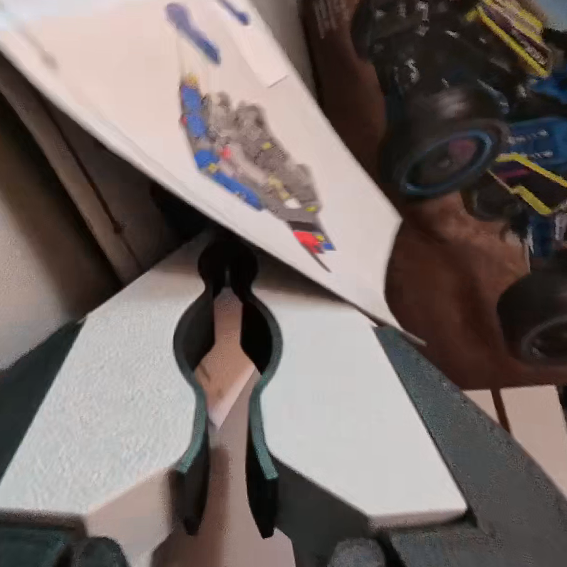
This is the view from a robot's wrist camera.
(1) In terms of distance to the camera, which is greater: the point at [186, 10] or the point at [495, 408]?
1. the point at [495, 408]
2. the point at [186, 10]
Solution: 1.
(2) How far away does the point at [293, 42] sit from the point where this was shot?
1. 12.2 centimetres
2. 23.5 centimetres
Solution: 2.
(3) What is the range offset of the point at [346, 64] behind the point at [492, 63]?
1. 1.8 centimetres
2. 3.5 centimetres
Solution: 2.
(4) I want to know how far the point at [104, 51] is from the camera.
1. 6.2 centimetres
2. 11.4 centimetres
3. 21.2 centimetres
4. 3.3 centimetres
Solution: 2.
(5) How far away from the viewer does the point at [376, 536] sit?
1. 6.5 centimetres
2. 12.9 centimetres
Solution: 1.
